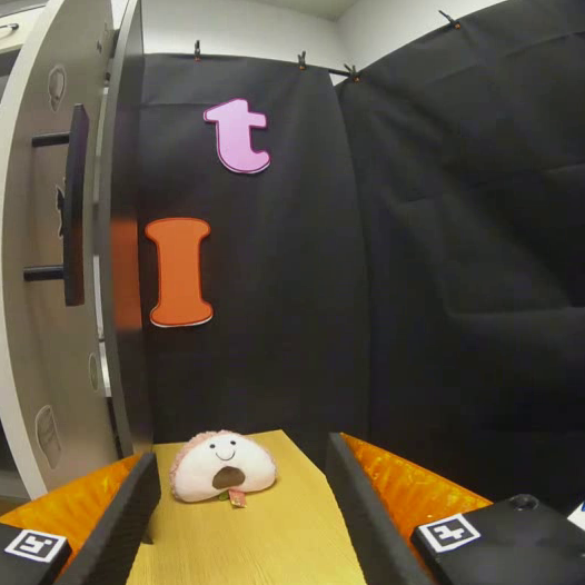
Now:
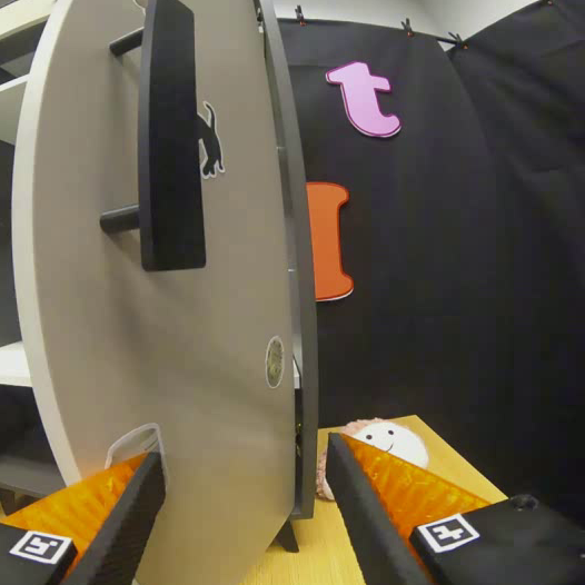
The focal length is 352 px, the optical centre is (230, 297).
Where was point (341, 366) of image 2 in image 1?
[196, 385]
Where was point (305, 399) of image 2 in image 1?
[115, 407]
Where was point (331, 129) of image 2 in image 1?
[202, 167]
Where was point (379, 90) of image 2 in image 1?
[254, 127]
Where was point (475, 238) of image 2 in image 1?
[335, 266]
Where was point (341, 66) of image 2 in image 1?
[221, 104]
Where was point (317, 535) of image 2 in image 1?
[164, 530]
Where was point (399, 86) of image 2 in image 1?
[277, 121]
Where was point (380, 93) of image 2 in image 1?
[255, 130]
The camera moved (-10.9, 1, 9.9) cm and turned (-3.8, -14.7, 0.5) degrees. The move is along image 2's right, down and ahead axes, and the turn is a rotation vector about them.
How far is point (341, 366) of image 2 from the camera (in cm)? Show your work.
Match in image 1: (196, 385)
Lens distortion: too large to triangulate
Depth by eye ~ 79.2 cm
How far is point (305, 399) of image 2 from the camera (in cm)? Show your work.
Match in image 1: (115, 407)
Lens distortion: too large to triangulate
Depth by eye ~ 33.6 cm
